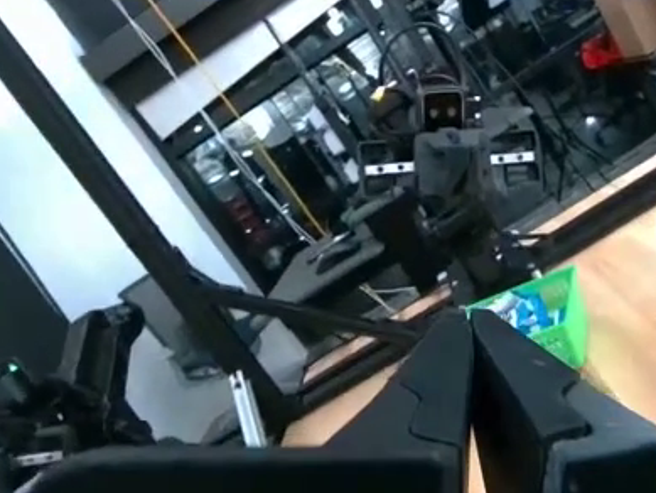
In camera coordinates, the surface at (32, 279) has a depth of 8.3 feet.
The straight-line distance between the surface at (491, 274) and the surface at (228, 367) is 1.3 feet.
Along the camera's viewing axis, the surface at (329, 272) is 4.2 feet out.
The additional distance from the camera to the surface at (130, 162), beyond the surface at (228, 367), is 10.0 feet.
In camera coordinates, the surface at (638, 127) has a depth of 11.1 feet.
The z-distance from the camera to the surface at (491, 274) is 2.3 feet.
